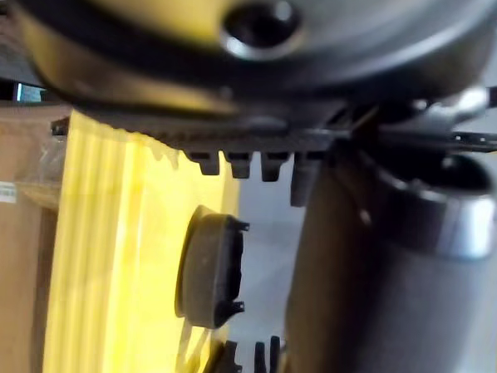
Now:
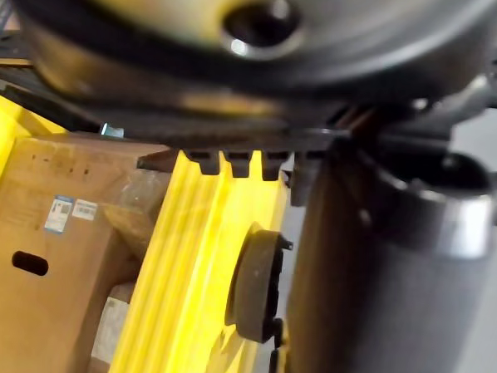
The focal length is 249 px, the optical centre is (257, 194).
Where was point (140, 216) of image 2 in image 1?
hidden
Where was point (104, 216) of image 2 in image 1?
[25, 196]
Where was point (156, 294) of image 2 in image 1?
[71, 279]
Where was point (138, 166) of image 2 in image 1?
[54, 133]
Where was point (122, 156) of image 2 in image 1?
[31, 123]
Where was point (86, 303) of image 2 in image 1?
[32, 290]
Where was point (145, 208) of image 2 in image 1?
hidden
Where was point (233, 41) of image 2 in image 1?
moved
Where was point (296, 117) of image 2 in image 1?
on the gripper
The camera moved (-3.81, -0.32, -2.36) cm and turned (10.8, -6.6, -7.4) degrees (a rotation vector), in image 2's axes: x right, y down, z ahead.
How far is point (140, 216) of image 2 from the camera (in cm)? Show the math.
In image 1: hidden, so can't triangulate
Depth by eye ≈ 37.9 cm
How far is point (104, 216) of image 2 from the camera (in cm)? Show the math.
In image 1: (25, 196)
Lens distortion: small
With the camera's turn undone = (25, 196) rotated by (-10.8, 6.6, 7.4) degrees = (71, 215)
Parallax in x = 71 - 104 = -33 px
Pixels from centre = 71 - 257 = -186 px
Depth = (focal length × move right - pixels from centre × move ahead) / parallax = (249 × (-3.81) - (-186) × (-2.36)) / (-33) = (-948.69 - 438.96) / (-33) = -1387.65 / (-33) = 42.1 cm
